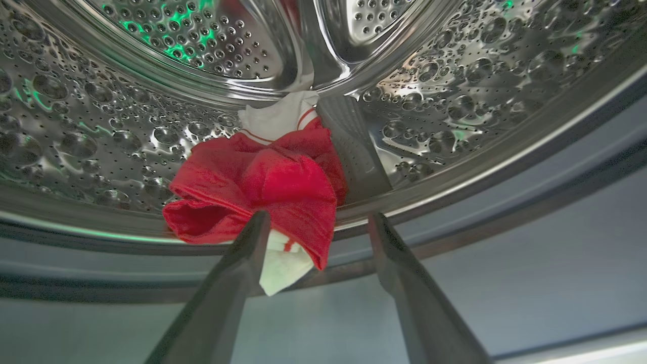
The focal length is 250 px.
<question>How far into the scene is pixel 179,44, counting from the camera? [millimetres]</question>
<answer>Roughly 291 millimetres from the viewpoint.</answer>
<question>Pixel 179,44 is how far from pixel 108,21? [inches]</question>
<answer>I get 2.8 inches.</answer>
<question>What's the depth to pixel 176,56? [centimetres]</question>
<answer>It's 30.0 centimetres away.</answer>
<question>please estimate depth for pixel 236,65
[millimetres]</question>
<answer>Its depth is about 322 millimetres.</answer>
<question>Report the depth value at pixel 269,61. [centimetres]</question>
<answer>About 32.2 centimetres.</answer>
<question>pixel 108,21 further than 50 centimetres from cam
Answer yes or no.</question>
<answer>No</answer>
